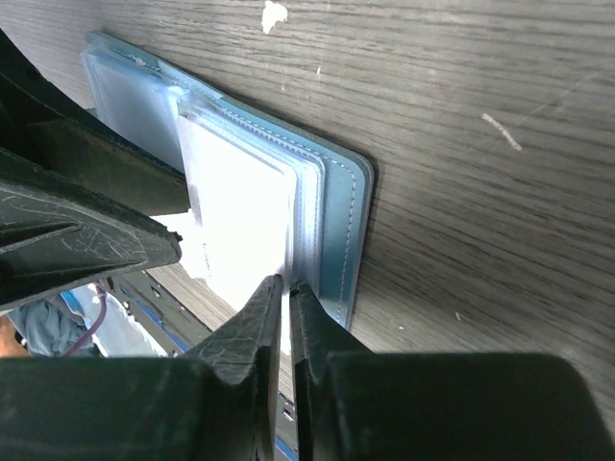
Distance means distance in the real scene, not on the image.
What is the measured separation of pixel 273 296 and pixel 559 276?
72 mm

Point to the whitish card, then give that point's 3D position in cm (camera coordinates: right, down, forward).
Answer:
(241,202), at (-2.3, -1.0, 14.5)

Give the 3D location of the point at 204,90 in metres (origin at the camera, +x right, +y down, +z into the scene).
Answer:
(-0.035, -0.047, 0.140)

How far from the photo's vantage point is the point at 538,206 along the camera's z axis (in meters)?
0.081

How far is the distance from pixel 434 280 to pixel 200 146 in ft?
0.295

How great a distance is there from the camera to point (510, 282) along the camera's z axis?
0.306 ft

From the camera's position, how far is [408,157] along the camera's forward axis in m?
0.097

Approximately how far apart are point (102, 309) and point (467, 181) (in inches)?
18.76

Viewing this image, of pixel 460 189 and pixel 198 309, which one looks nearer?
pixel 460 189

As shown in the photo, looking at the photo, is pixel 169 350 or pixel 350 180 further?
pixel 169 350

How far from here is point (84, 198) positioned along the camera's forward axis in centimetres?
13.9

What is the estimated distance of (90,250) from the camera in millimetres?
150

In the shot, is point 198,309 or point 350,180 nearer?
point 350,180

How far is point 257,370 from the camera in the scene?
0.229 ft

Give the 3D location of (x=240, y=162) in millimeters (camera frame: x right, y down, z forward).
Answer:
(-22, -22, 133)

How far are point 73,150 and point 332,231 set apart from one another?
111 millimetres

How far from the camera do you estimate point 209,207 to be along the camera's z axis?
0.164 metres

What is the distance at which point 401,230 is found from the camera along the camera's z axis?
0.110 metres
